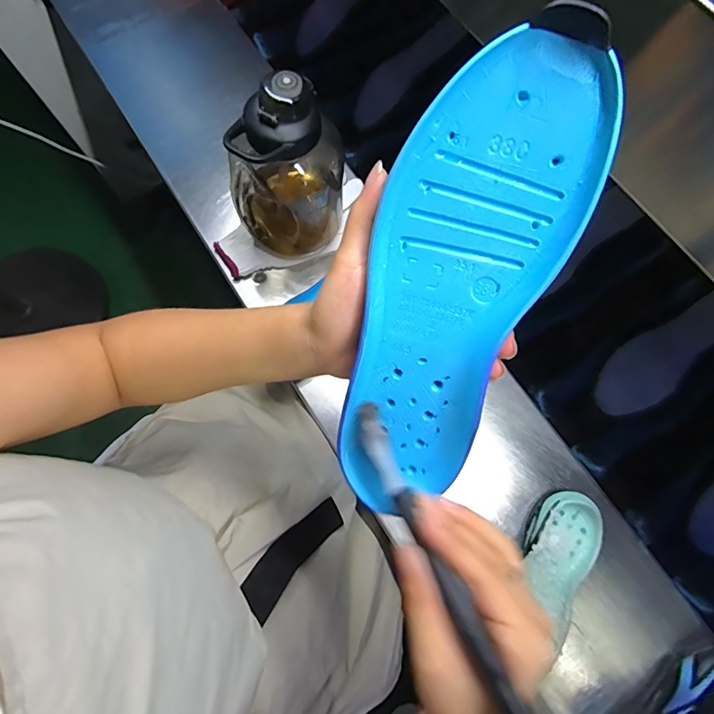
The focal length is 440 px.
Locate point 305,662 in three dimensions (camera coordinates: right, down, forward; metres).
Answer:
(-0.046, 0.265, 0.404)

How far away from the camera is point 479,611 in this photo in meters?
0.22

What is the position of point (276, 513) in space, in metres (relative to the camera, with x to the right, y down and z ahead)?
(-0.074, 0.141, 0.413)

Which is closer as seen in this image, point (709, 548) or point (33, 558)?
point (33, 558)

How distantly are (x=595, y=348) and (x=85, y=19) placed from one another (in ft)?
3.04

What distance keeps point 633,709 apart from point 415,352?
20.17 inches

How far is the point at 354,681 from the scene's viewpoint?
1.592ft

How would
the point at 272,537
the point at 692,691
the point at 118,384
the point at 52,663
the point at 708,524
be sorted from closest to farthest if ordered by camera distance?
1. the point at 52,663
2. the point at 118,384
3. the point at 272,537
4. the point at 692,691
5. the point at 708,524

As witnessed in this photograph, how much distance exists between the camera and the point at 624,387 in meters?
0.60

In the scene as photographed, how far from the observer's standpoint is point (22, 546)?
171mm

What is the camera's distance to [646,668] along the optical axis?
520 millimetres

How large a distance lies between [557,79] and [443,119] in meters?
0.05

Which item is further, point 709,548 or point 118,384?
point 709,548

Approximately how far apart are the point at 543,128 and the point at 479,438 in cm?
42.3

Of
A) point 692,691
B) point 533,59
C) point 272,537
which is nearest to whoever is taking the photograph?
point 533,59

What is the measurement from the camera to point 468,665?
222 millimetres

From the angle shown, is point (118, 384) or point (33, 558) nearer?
point (33, 558)

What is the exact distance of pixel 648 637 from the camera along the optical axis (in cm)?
52.8

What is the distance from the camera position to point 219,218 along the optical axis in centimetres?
60.1

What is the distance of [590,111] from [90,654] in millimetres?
295

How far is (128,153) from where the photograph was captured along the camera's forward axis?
992mm

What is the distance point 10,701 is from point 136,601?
65mm

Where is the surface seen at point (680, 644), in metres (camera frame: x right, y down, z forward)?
(0.361, 0.318, 0.519)
